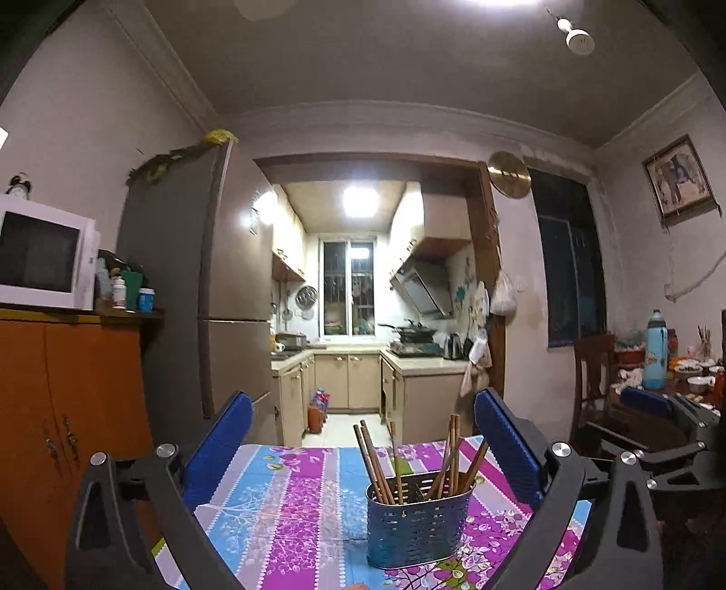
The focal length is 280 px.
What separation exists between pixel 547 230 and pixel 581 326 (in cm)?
77.7

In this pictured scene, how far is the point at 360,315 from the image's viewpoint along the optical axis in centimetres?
383.8

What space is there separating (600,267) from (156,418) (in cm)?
301.7

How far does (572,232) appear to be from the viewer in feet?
5.50

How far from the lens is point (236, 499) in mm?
430

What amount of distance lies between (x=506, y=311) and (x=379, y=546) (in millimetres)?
1448

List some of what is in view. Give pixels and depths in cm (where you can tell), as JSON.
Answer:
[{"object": "blue bottle", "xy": [656, 354]}, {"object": "blue perforated metal utensil holder", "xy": [420, 522], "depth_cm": 27.8}, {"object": "wooden chair", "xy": [595, 381], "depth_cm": 143.4}]

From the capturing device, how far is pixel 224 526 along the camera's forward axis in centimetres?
33.6

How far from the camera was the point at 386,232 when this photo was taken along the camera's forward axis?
3.79 m

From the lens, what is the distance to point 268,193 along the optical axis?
1.26 m

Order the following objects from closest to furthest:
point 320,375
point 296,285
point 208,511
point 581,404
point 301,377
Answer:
point 208,511 < point 581,404 < point 301,377 < point 320,375 < point 296,285

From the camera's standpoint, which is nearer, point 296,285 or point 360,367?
point 360,367

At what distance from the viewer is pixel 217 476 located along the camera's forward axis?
0.08m

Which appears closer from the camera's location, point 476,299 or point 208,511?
point 208,511

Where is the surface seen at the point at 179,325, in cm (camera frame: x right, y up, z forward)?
(-62.6, -5.8, 81.7)

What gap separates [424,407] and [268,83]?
7.627ft

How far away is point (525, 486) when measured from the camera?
0.212ft

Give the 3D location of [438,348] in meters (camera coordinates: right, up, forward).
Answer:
(0.650, -0.339, 2.305)
